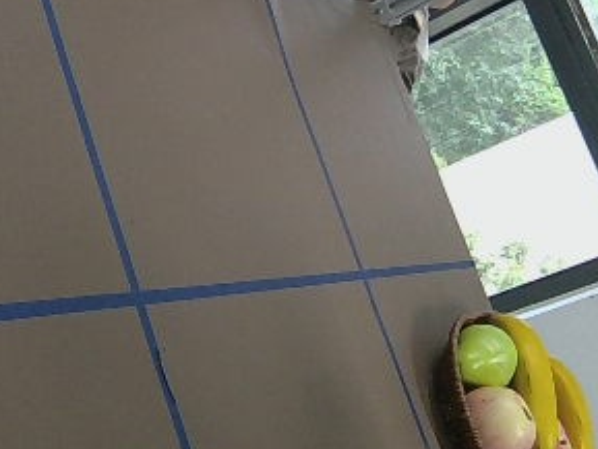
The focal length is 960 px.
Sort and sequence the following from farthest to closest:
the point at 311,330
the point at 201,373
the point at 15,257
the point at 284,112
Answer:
the point at 284,112 → the point at 311,330 → the point at 201,373 → the point at 15,257

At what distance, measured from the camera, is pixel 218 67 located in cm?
90.6

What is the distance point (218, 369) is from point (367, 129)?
556 mm

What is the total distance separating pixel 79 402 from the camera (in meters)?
0.566

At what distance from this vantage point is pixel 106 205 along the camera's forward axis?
2.185ft

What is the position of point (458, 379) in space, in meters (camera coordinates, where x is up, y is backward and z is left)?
(-0.166, -1.043, -0.169)

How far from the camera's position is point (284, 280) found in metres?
0.859

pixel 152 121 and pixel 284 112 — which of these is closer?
pixel 152 121

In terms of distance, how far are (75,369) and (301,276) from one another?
1.133ft

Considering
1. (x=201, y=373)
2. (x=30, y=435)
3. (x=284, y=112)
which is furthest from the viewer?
(x=284, y=112)

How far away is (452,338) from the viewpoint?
108.3 centimetres

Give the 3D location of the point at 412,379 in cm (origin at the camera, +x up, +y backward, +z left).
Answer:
(-16.3, -102.3, -11.9)

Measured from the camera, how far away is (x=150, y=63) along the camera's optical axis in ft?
2.604

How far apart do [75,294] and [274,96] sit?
1.467 feet

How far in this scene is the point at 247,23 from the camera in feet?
3.290

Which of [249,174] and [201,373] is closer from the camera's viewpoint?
[201,373]

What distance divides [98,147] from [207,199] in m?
0.137

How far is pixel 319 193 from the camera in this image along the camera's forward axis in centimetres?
99.9

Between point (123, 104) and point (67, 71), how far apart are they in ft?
0.202

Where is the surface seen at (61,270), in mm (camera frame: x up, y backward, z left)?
(-29, -598, 150)

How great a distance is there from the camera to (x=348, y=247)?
1.012 metres

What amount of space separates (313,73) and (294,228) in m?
0.266
